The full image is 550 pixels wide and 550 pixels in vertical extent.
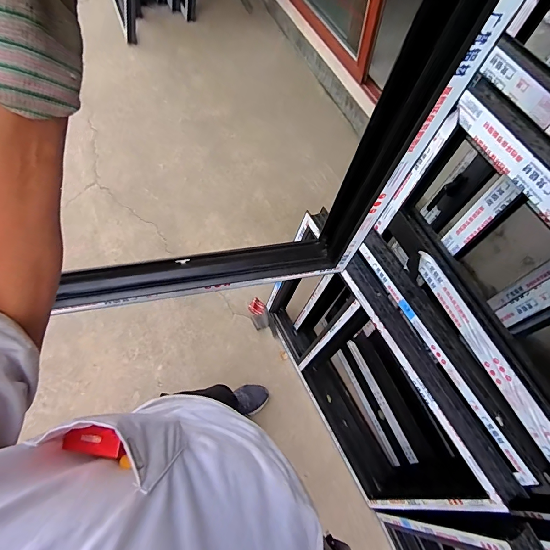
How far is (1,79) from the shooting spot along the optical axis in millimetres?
194

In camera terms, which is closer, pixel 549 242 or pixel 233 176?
pixel 549 242

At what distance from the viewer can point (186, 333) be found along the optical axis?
157.2 cm

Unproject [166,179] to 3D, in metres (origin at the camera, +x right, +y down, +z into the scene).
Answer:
(-0.623, -0.547, 1.995)

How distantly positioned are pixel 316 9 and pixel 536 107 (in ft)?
7.028

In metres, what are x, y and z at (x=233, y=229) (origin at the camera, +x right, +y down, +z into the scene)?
(-0.210, -0.231, 1.773)

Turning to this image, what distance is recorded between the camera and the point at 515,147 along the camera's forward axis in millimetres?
592

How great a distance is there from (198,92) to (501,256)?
202.2cm

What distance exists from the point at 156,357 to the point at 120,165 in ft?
3.881

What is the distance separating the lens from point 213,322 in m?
1.590

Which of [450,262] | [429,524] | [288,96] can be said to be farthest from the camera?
[288,96]

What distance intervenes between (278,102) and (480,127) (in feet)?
6.089

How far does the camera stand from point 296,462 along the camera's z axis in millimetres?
1351

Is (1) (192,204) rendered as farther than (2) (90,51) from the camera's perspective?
No

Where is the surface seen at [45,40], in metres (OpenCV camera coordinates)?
(-0.132, -0.135, 0.200)

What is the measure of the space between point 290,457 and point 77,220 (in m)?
1.534

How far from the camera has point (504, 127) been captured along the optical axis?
603mm

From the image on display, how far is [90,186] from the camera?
193.6 cm

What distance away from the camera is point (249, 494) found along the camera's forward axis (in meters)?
0.339

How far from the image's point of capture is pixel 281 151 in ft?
6.693

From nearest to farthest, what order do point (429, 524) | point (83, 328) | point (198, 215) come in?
1. point (429, 524)
2. point (83, 328)
3. point (198, 215)

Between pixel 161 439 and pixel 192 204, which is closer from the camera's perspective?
pixel 161 439

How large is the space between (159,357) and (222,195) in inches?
36.15
